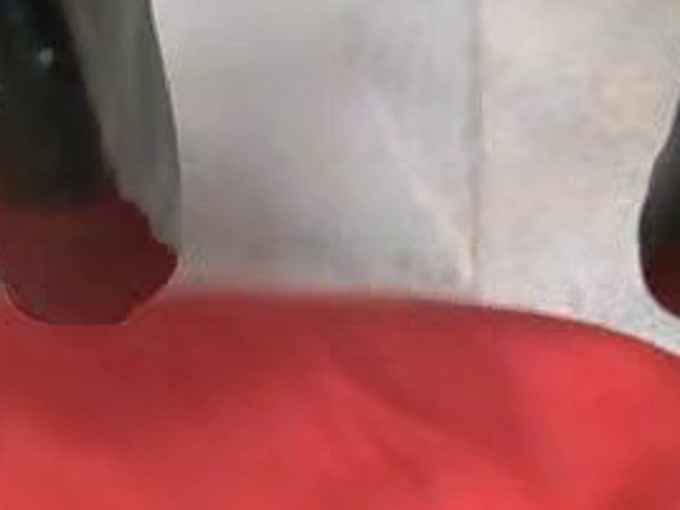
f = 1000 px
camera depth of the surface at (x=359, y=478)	16 centimeters.
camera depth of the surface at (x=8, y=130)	6 centimeters.
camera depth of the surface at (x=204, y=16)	60 centimeters.
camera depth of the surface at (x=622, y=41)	65 centimeters.
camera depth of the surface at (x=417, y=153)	63 centimeters.
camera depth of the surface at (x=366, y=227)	63 centimeters.
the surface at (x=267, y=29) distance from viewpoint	61 centimeters.
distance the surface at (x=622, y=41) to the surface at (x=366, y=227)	20 centimeters.
